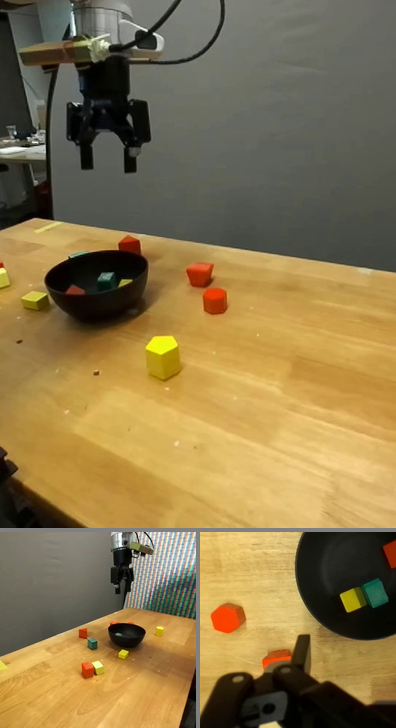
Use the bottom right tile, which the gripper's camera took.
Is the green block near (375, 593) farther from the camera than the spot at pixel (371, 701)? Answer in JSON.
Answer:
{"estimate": false}
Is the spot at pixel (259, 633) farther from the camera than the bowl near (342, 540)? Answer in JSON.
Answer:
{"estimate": true}
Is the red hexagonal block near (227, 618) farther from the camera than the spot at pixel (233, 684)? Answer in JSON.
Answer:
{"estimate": true}
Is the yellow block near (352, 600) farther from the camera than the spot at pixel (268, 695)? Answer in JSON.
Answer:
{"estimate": true}
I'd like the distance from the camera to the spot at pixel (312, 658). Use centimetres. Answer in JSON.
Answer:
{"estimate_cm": 39.8}
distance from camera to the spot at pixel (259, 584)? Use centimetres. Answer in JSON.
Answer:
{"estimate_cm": 38.1}
